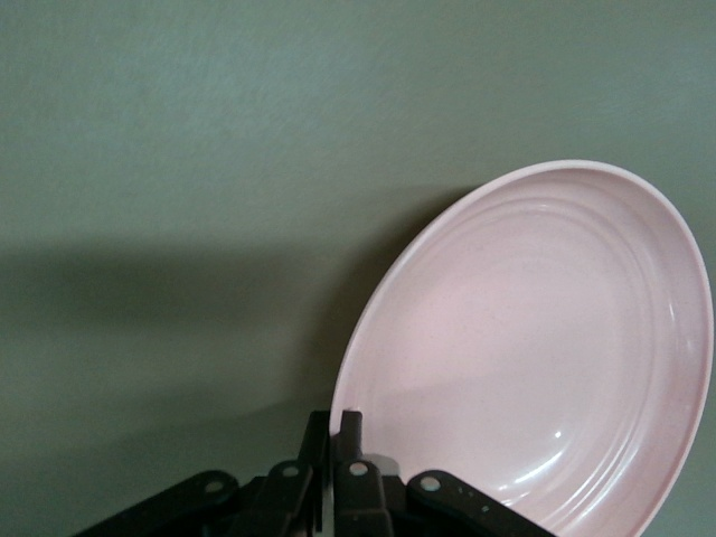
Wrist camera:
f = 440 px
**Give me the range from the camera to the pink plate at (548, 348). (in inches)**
7.9 in

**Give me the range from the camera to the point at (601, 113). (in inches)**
8.0 in

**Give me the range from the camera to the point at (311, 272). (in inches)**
6.6 in

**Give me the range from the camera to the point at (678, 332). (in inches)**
8.7 in

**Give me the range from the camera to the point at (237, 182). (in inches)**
6.0 in

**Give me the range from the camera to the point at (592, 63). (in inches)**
7.7 in

